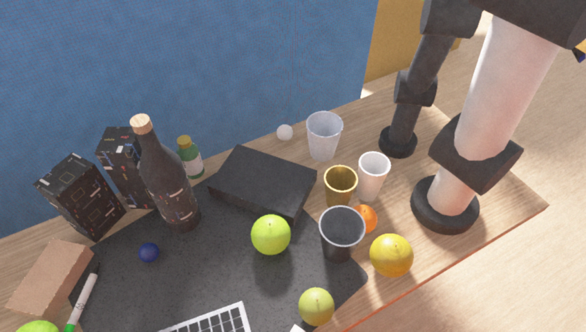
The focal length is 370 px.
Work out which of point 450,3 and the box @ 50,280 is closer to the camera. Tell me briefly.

Of point 450,3 and the box @ 50,280, the lower depth value goes to point 450,3.

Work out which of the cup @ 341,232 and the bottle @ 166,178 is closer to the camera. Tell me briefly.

Of the cup @ 341,232 and the bottle @ 166,178, the lower depth value goes to the bottle.

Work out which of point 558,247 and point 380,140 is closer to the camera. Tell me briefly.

Of point 558,247 and point 380,140, the lower depth value goes to point 380,140.

